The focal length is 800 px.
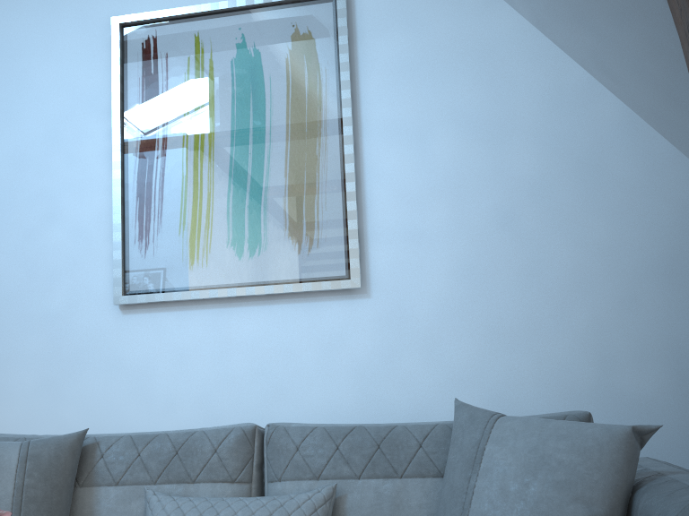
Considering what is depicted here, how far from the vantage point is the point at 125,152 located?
3144mm

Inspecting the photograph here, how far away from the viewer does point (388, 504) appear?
6.99ft

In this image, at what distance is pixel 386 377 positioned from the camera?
287 centimetres

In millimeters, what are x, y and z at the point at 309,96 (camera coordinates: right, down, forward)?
(-136, -618, 3064)

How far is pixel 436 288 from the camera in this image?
9.52ft

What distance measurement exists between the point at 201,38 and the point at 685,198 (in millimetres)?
1906

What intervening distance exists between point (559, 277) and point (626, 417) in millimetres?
529

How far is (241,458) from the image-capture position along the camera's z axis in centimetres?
227

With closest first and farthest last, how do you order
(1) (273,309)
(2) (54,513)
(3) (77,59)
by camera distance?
(2) (54,513)
(1) (273,309)
(3) (77,59)

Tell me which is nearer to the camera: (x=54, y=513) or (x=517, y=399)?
(x=54, y=513)

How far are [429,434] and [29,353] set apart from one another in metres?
1.73

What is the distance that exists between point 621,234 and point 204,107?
5.34ft

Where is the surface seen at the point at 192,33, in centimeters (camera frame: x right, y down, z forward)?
(-61, -89, 318)

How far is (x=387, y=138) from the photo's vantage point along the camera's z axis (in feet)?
9.92

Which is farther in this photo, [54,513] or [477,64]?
[477,64]

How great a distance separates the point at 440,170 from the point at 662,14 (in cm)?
94

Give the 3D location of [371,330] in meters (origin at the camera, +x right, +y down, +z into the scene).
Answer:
(0.10, 0.26, 2.91)

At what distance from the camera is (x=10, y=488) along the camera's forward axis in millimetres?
2087

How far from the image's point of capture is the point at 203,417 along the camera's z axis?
9.68 ft

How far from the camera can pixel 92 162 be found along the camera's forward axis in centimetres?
319

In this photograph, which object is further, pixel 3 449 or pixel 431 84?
pixel 431 84

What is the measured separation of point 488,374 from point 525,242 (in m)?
0.49

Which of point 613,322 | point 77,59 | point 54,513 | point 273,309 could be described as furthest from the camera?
point 77,59
